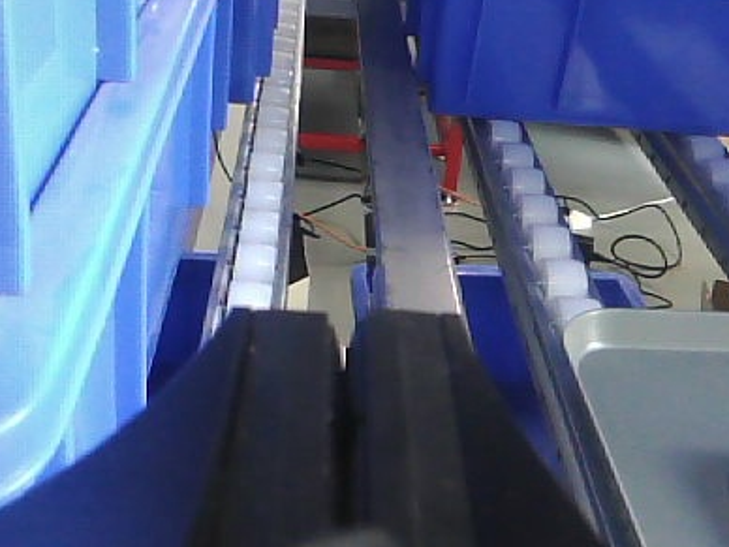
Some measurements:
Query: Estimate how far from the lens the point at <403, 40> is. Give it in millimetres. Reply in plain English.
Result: I'd estimate 776 millimeters.
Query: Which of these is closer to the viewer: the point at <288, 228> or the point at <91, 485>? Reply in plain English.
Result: Looks like the point at <91, 485>.
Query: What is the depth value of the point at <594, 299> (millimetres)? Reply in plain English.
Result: The camera is 479 millimeters from the point at <594, 299>.
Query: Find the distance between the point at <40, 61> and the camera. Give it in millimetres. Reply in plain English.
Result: It's about 216 millimeters away.
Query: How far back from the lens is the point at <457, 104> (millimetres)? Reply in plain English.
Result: About 658 millimeters from the camera.
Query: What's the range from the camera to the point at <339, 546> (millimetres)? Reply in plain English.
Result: I'd estimate 77 millimeters.
